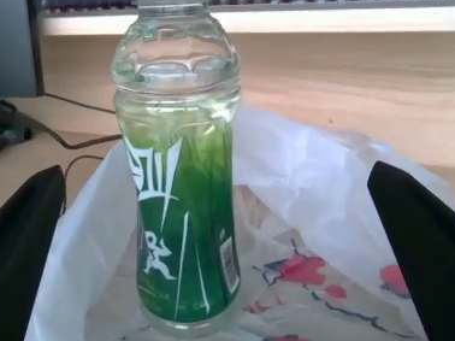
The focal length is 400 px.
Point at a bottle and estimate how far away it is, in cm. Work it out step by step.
Position in the image: (178, 169)
Edges: (127, 154), (232, 153)
Apparent size = sqrt((232 - 127)^2 + (154 - 153)^2) = 105 px
Real size ≈ 5.7 cm
Depth = focal length * real size / apparent size = 400 * 5.7 / 105 = 21.7 cm
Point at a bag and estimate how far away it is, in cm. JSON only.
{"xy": [313, 289], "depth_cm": 29.8}
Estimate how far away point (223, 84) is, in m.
0.191
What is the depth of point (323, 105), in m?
0.473
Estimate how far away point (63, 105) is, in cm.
58.0
